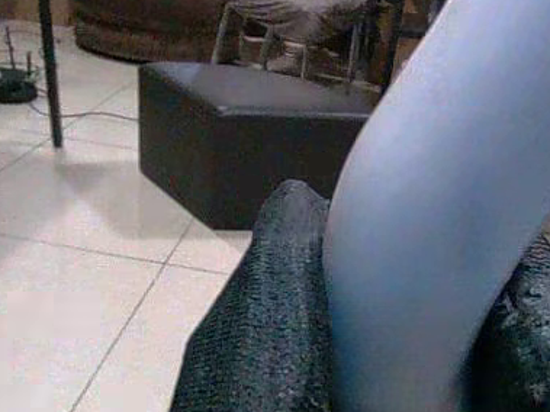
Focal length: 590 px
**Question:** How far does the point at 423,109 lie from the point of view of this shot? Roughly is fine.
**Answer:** 6 centimetres

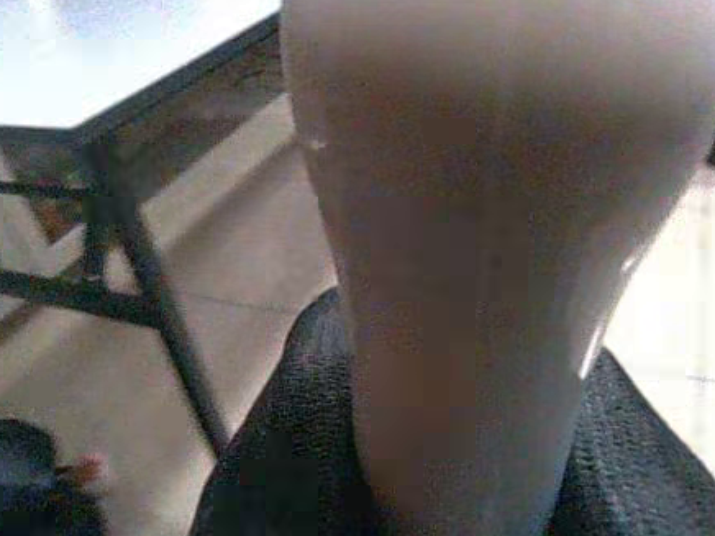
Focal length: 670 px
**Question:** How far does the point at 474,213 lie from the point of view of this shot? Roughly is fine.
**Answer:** 6 centimetres

